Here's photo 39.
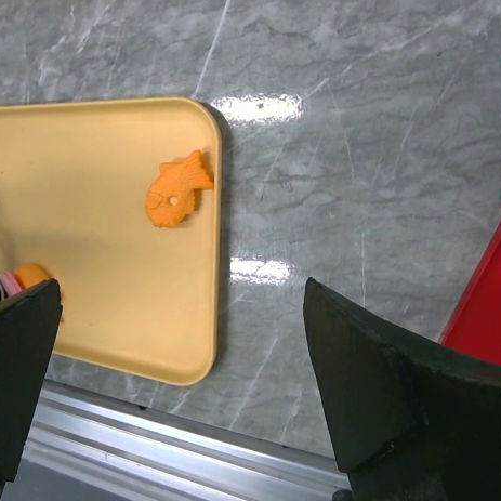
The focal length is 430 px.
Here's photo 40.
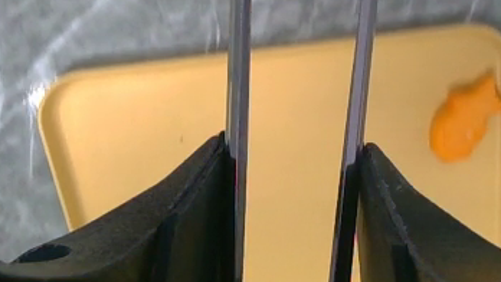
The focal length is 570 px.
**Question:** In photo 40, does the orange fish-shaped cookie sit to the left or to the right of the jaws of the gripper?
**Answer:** Right.

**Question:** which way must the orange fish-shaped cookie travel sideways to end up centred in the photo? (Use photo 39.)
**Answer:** Right.

